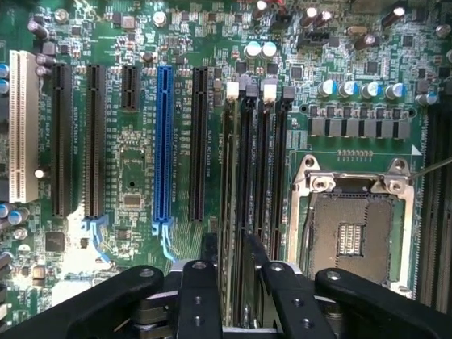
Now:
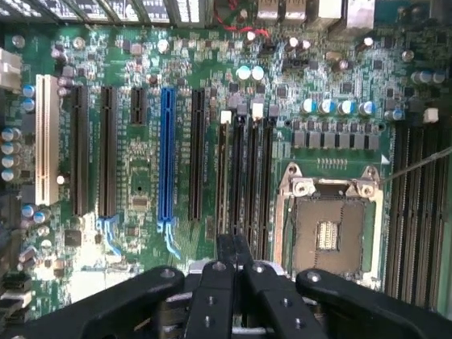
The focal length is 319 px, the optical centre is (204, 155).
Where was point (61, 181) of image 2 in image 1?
[40, 175]
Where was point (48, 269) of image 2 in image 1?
[26, 278]
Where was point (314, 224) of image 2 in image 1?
[334, 226]
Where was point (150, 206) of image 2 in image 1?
[144, 205]
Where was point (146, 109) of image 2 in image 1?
[140, 91]
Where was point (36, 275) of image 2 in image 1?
[12, 285]
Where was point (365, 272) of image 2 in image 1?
[393, 281]
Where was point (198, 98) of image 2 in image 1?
[200, 78]
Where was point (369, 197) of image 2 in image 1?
[398, 194]
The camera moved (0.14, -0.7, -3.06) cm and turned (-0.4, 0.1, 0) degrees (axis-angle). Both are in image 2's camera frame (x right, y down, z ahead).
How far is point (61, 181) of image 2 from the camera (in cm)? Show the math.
Match in image 1: (40, 175)
Lens distortion: small
Corrected for the turn = (40, 175) rotated by (0.4, -0.1, 0) degrees = (39, 173)
Parallax in x = 39 - 61 = -22 px
Pixels from centre = 39 - 204 = -165 px
Depth = (focal length * move right - pixels from centre * move ahead) / parallax = (319 * 0.14 - (-165) * (-3.06)) / (-22) = (44.66 - 504.9) / (-22) = -460.24 / (-22) = 20.9 cm
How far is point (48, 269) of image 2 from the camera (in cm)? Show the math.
Match in image 1: (26, 278)
Lens distortion: small
Corrected for the turn = (26, 278) rotated by (0.4, -0.1, 0) degrees = (26, 276)
Parallax in x = 26 - 48 = -22 px
Pixels from centre = 26 - 204 = -178 px
Depth = (focal length * move right - pixels from centre * move ahead) / parallax = (319 * 0.14 - (-178) * (-3.06)) / (-22) = (44.66 - 544.68) / (-22) = -500.02 / (-22) = 22.7 cm
